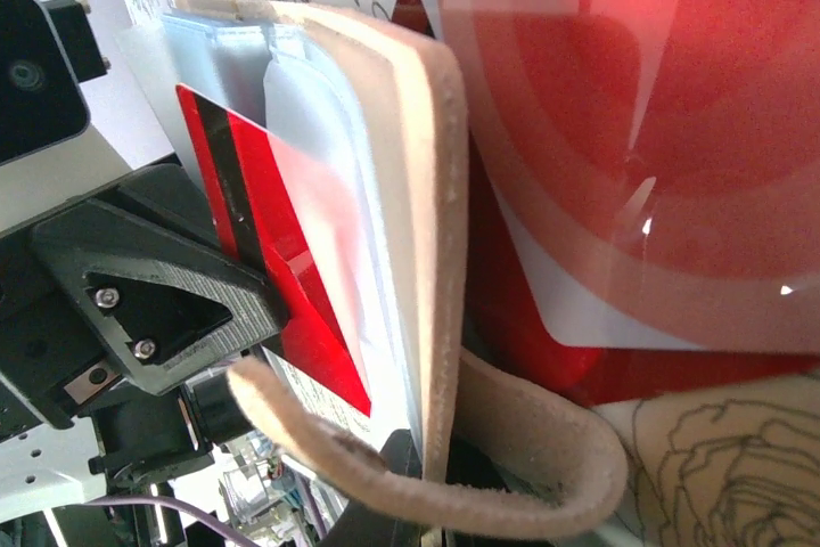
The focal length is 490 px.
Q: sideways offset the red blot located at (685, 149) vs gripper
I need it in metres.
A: right 0.018
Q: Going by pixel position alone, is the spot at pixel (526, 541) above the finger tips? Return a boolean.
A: false
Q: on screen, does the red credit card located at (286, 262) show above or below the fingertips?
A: above
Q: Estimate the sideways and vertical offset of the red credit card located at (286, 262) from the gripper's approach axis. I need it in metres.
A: left 0.038, up 0.023
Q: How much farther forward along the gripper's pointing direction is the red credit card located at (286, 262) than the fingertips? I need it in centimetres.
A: 3.9
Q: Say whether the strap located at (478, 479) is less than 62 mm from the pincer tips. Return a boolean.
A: true
